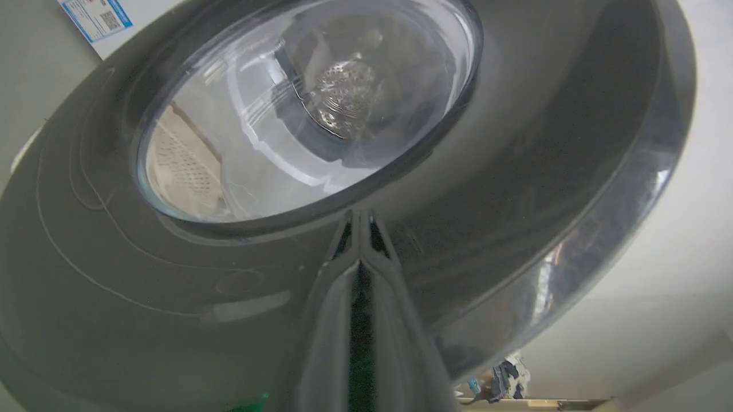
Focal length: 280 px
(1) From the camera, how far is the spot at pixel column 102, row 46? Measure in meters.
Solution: 0.50
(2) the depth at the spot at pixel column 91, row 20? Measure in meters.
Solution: 0.48
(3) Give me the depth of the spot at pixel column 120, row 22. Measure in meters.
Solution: 0.48
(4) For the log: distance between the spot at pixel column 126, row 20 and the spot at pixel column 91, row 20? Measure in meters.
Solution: 0.07
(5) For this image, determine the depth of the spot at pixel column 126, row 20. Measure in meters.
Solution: 0.47
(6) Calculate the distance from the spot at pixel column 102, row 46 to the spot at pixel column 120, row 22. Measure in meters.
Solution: 0.07
